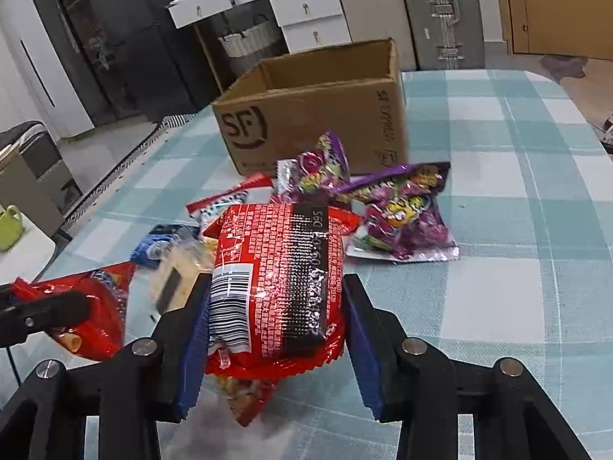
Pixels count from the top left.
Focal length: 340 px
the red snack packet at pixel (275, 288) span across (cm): 4.3
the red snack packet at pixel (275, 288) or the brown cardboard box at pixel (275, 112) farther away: brown cardboard box
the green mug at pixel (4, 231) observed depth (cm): 85.5
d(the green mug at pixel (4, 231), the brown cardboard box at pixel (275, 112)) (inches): 41.1
